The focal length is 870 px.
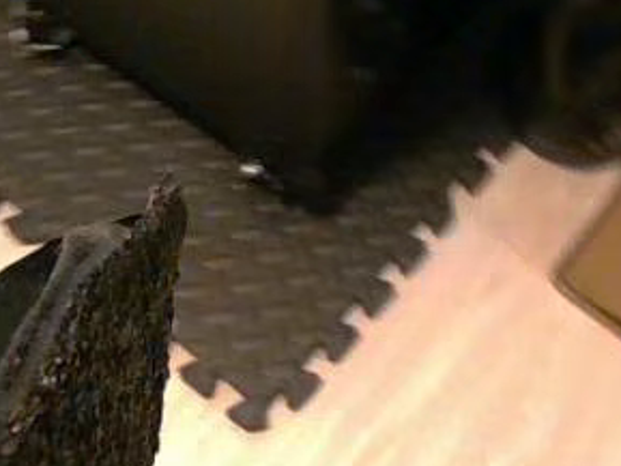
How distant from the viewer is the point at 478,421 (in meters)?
0.754

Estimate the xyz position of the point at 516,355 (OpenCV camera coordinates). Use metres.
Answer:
(0.187, 0.109, 0.786)

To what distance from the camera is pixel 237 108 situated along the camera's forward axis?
2.526 feet

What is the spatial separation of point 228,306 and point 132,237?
0.713m

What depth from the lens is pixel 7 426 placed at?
0.217 ft

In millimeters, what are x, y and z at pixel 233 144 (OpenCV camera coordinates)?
(-72, -85, 825)

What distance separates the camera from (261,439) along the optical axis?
749mm

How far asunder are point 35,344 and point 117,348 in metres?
0.015

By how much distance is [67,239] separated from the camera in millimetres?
85

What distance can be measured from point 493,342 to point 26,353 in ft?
2.464

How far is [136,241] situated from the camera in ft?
0.297

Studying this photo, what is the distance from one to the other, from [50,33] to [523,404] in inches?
23.22

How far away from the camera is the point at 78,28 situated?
859 millimetres

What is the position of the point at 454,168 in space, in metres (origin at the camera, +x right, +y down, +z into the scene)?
(0.145, -0.066, 0.859)

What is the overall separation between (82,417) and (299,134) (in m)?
0.674

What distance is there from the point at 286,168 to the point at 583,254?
27.7 cm

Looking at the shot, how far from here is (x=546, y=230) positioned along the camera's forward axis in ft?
2.772

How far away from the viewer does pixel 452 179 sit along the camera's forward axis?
854 mm
